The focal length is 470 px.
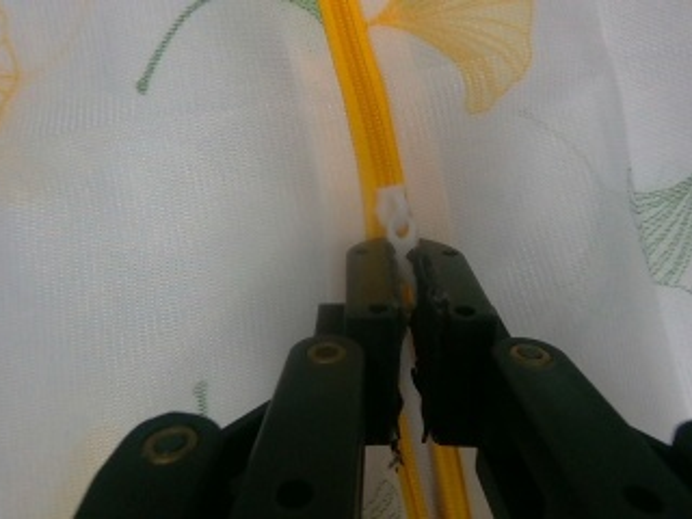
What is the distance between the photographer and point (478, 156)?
130 millimetres

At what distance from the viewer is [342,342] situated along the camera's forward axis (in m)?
0.074

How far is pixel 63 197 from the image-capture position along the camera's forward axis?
0.120 m

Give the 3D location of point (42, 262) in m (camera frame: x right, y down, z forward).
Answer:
(-0.075, 0.001, 0.117)

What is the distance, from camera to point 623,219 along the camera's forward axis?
13.6 centimetres

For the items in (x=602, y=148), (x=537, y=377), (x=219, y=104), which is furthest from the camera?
(x=602, y=148)

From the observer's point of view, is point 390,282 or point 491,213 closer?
point 390,282

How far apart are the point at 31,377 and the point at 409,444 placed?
91mm

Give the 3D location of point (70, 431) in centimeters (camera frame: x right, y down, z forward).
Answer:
(-6.7, 4.2, 11.4)

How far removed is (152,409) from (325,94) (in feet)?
0.281

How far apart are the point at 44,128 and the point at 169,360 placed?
0.227 feet

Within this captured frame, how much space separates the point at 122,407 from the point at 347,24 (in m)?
0.109

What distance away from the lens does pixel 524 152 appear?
131mm

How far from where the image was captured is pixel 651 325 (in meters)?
0.134

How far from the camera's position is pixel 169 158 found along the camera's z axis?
10.1 centimetres

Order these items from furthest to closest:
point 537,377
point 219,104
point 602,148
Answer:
point 602,148 > point 219,104 > point 537,377

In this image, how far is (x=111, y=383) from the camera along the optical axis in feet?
0.384

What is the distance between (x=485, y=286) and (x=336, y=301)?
38mm

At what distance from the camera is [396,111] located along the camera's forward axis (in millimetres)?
112

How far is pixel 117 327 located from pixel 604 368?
5.21 inches

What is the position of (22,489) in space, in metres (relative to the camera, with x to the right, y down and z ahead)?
(-0.076, 0.054, 0.111)

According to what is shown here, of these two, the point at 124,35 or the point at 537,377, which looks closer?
the point at 537,377
